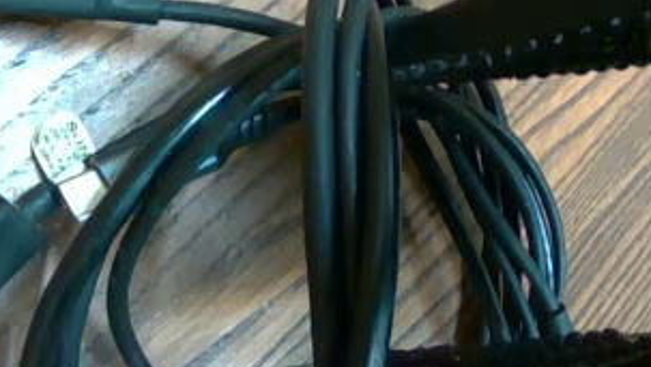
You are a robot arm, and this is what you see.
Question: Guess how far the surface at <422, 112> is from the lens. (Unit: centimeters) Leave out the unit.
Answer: 17.3

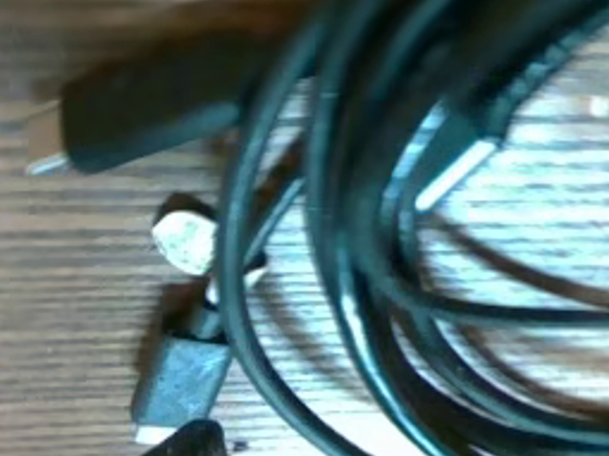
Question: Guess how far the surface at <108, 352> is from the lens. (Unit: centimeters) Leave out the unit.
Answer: 14.0

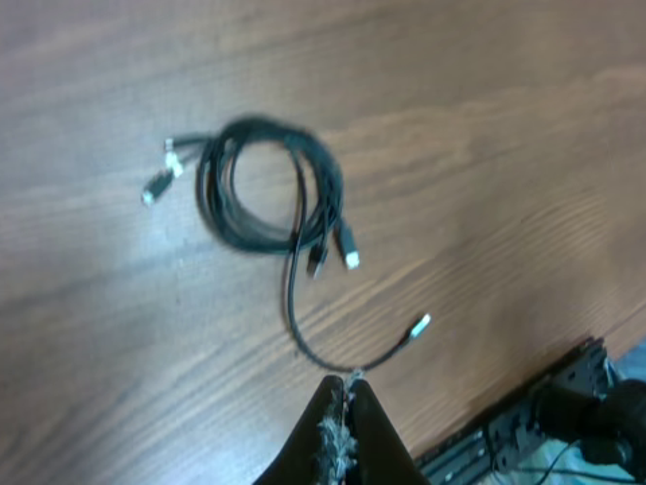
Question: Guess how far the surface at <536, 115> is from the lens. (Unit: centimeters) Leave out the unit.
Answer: 58.4

